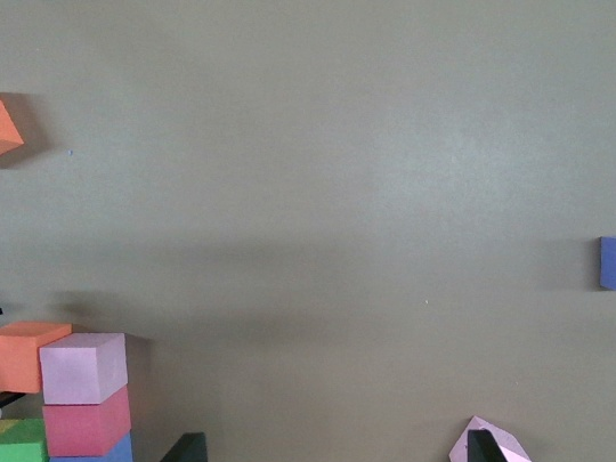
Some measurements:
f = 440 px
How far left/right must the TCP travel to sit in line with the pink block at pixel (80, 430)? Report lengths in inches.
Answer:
left 11.7
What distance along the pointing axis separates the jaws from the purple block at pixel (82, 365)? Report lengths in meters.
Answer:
0.295
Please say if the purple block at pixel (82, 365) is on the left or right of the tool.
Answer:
left
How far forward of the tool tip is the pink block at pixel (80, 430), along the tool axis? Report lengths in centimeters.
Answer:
29.8
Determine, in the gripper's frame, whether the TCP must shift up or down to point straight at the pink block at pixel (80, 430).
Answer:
down
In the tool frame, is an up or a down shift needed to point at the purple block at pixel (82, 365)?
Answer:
down
